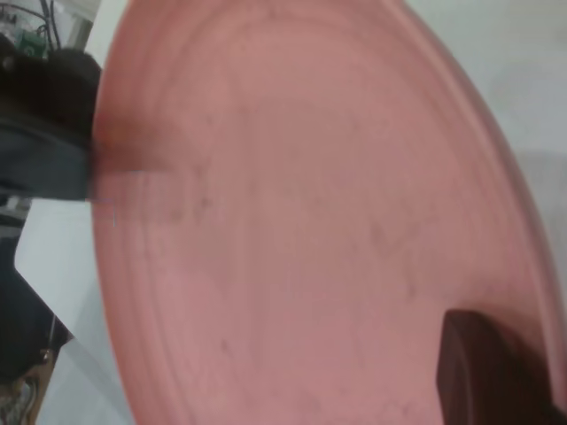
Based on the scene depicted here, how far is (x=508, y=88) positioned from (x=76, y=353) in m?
1.21

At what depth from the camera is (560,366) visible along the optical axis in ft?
0.34

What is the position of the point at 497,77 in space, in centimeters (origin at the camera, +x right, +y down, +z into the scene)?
(12.1, -7.7, 30.1)

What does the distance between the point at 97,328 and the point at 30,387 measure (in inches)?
83.33

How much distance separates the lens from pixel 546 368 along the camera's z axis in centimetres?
10.8

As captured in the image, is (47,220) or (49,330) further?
(49,330)

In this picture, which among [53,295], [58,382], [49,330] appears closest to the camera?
[53,295]

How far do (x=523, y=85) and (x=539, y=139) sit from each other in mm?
33

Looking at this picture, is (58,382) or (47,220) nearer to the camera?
(47,220)

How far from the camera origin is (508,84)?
11.61 inches

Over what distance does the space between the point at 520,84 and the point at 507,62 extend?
0.02 meters

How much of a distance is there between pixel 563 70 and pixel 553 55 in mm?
11

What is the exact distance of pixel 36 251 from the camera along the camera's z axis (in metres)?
0.72

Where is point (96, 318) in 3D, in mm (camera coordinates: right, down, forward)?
(-189, 105, 563)

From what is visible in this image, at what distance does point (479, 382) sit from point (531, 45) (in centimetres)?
25.2

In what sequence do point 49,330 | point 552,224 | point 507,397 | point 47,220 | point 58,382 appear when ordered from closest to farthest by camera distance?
point 507,397 < point 552,224 < point 47,220 < point 58,382 < point 49,330

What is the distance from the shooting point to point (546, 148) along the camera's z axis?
273 mm

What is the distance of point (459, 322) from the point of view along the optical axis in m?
0.12

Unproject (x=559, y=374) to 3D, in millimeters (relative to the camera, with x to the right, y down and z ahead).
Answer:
(54, 30, 105)

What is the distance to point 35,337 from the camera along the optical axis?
6.572 feet

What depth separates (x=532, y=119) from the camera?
11.08 inches

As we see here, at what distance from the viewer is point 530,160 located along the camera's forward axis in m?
0.28

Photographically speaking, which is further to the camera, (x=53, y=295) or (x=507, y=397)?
(x=53, y=295)
